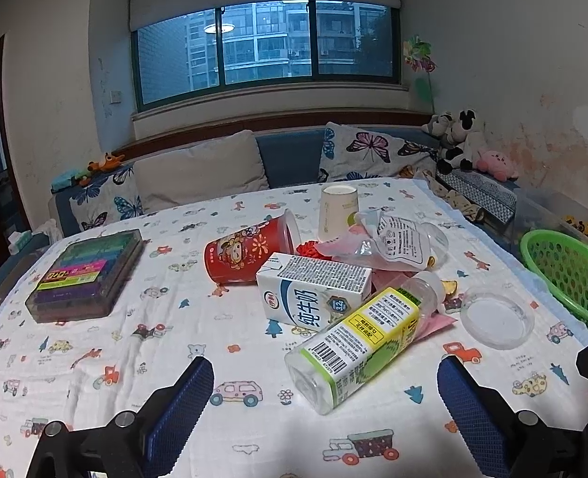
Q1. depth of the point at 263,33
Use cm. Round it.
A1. 178 centimeters

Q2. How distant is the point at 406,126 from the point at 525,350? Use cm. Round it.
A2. 163 centimeters

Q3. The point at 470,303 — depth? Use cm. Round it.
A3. 29 centimeters

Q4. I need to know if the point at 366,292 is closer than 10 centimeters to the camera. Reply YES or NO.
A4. NO

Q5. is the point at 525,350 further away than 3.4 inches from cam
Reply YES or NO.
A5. YES

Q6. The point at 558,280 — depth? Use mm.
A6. 417 millimeters

